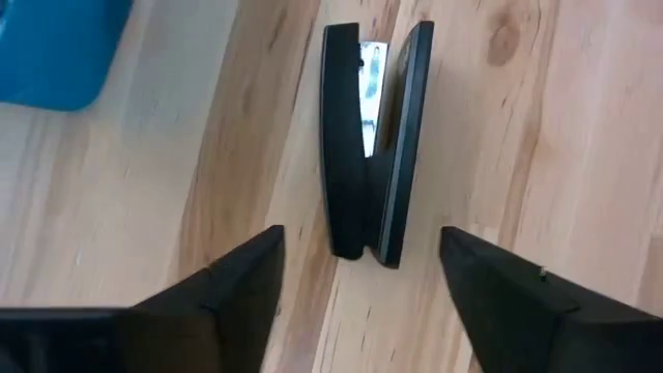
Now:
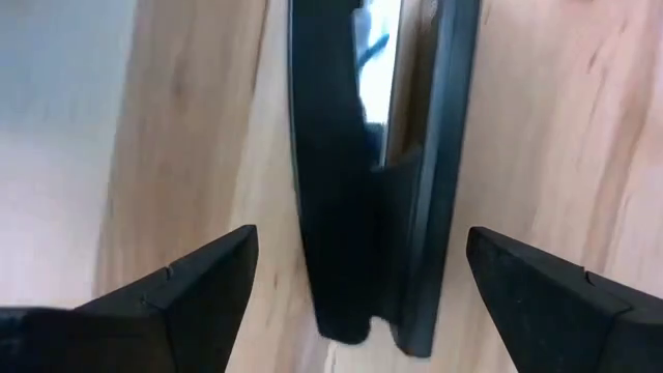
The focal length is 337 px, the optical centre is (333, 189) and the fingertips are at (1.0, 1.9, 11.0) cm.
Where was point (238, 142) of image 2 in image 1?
[282, 140]
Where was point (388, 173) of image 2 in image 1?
[375, 158]
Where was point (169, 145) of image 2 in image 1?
[237, 140]
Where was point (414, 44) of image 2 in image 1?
[393, 85]
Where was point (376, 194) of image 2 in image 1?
[369, 171]
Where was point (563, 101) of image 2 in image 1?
[485, 129]
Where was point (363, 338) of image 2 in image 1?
[358, 257]
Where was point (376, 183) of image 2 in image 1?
[367, 164]
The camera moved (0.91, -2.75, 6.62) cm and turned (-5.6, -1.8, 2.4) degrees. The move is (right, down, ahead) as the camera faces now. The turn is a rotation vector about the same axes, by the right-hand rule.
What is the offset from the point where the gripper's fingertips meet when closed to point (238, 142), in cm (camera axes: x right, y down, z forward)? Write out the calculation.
Same point in image 1: (282, 140)
Lens distortion: small
Corrected for the turn = (282, 140) rotated by (5.6, 1.8, -2.4) degrees = (289, 108)
Shift in x = 289 − 238 = 51 px
Pixels from centre = 289 − 333 = -44 px
Depth = (focal length × move right − pixels from centre × move ahead) ÷ shift = (337 × 0.91 − (-44) × 6.62) ÷ 51 = (306.67 − (-291.28)) ÷ 51 = 597.95 ÷ 51 = 11.7 cm
Right of the camera = (x − centre x) × depth ÷ focal length = (238 − 333) × 11.7 ÷ 337 = -3.3 cm
Down from the camera = (y − centre y) × depth ÷ focal length = (142 − 189) × 11.7 ÷ 337 = -1.6 cm
Offset = (right, down, depth) − fingertips = (-3.3, -1.6, 11.7) − (1.0, 1.9, 11.0) = (-4.3, -3.5, 0.7) cm
Between the fingers? no
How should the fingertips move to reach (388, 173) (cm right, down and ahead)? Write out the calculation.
Same point in image 1: (375, 158)
Lens distortion: small
Corrected for the turn = (375, 158) rotated by (5.6, 1.8, -2.4) degrees = (384, 122)
Shift in y = 122 − 173 = -51 px
Pixels from centre = 122 − 189 = -67 px
Depth = (focal length × move down − pixels from centre × move ahead) ÷ shift = (337 × (-2.75) − (-67) × 6.62) ÷ (-51) = (-926.75 − (-443.54)) ÷ (-51) = -483.21 ÷ (-51) = 9.5 cm
Right of the camera = (x − centre x) × depth ÷ focal length = (388 − 333) × 9.5 ÷ 337 = 1.6 cm
Down from the camera = (y − centre y) × depth ÷ focal length = (173 − 189) × 9.5 ÷ 337 = -0.5 cm
Offset = (right, down, depth) − fingertips = (1.6, -0.5, 9.5) − (1.0, 1.9, 11.0) = (0.6, -2.4, -1.5) cm
Between the fingers? no
